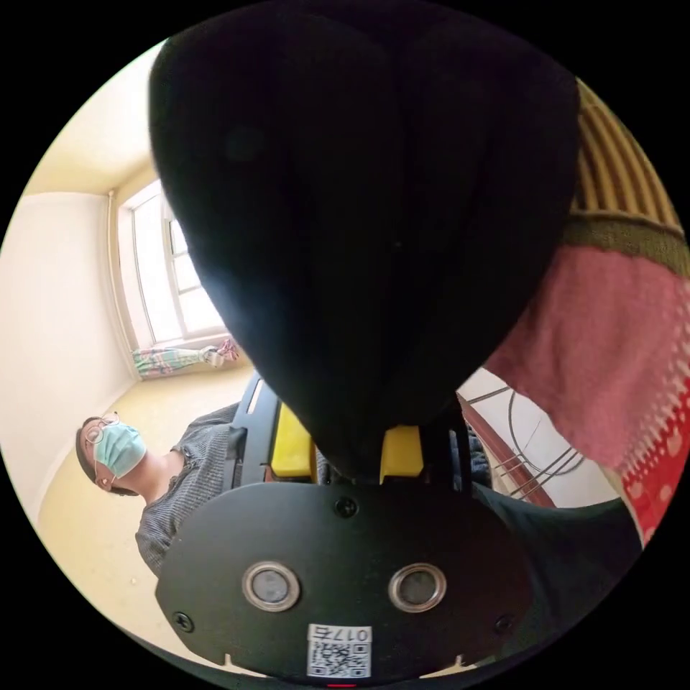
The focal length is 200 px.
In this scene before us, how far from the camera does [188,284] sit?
209.2 centimetres

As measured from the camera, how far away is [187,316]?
2.241m

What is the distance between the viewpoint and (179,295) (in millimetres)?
2111
